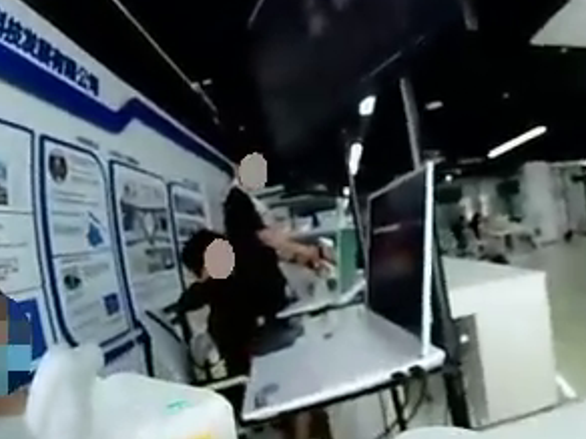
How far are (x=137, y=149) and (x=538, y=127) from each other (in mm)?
4394

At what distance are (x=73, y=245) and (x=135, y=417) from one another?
2.309 metres

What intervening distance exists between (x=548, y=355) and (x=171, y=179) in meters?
3.339

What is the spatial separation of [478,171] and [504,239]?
88.4cm

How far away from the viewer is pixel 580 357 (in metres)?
2.356

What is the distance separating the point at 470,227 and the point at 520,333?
309.7cm

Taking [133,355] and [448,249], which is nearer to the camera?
[133,355]

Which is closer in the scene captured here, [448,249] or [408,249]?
[408,249]

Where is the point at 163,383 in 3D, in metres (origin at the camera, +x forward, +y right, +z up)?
(0.157, -0.056, -0.061)

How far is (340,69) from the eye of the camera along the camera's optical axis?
1.976 feet

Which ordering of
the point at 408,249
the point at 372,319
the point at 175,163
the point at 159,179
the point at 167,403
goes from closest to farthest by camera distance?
the point at 167,403 → the point at 408,249 → the point at 372,319 → the point at 159,179 → the point at 175,163

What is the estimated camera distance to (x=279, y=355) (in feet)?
2.357

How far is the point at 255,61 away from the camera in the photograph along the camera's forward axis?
918 mm

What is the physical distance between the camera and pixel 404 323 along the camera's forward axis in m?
0.568

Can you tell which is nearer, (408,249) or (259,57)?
(408,249)

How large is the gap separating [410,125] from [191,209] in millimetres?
3751

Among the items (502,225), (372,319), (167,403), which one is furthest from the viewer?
(502,225)

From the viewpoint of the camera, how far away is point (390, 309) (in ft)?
2.133

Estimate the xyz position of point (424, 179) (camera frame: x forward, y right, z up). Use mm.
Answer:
(515, 163, 52)

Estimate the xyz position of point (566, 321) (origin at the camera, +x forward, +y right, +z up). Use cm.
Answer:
(319.7, 247.4, -90.7)

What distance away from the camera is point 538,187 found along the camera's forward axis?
4411 millimetres

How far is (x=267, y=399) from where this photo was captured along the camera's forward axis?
0.504 meters

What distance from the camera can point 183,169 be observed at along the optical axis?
4.143m
